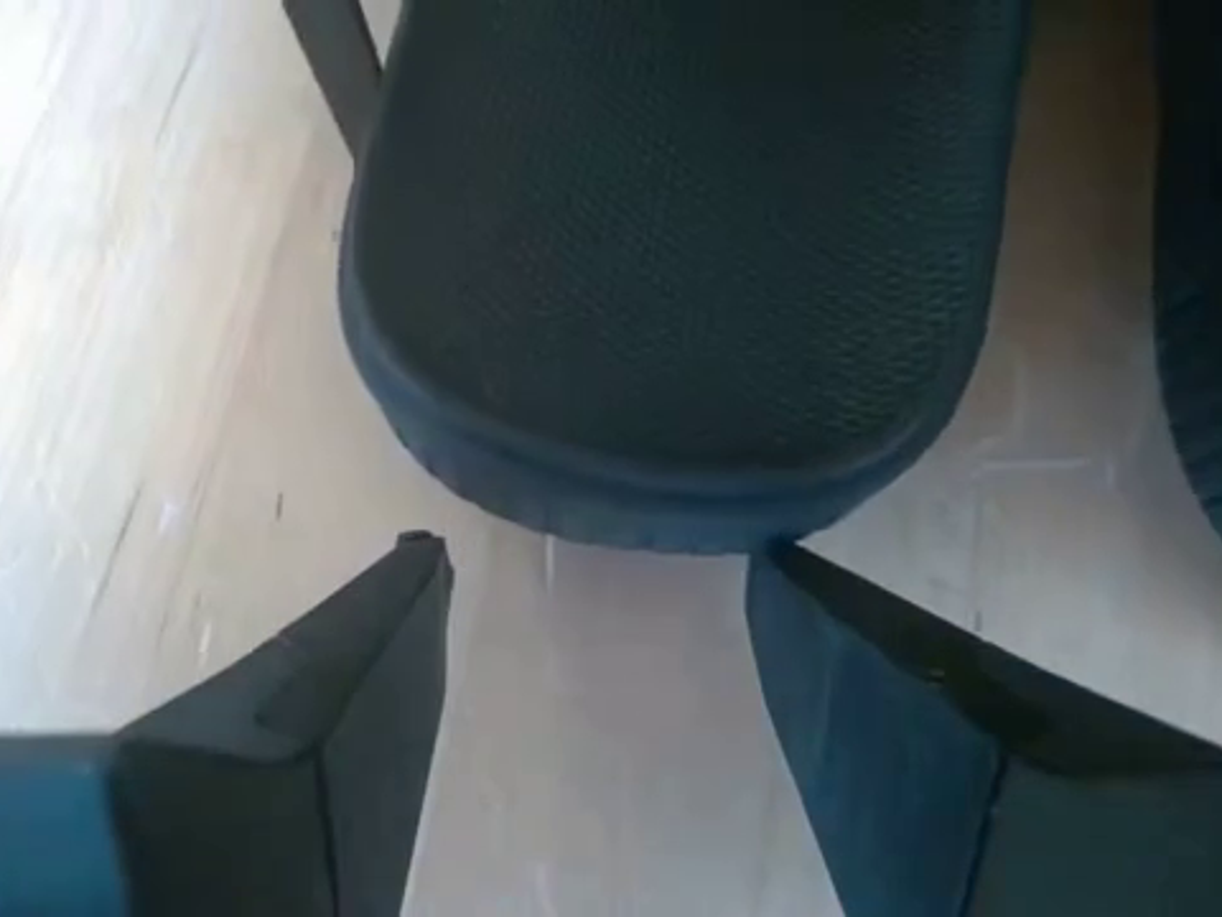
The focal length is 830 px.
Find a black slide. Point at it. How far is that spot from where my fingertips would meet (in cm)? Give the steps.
Where the fingertips would meet: pixel (594, 600), depth: about 10.9 cm
Black slide: pixel (678, 205), depth: about 10.2 cm
Forward = object depth - fingertip depth = 10.2 - 10.9 = -0.7 cm
Right of the fingertips: about 1.0 cm
Down from the fingertips: about -5.0 cm
Distance = sqrt(forward^2 + right^2 + down^2) = sqrt((-0.7)^2 + 1.0^2 + (-5.0)^2) = 5.1 cm
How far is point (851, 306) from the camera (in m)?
0.097
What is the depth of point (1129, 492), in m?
0.125
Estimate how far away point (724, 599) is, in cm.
12.5
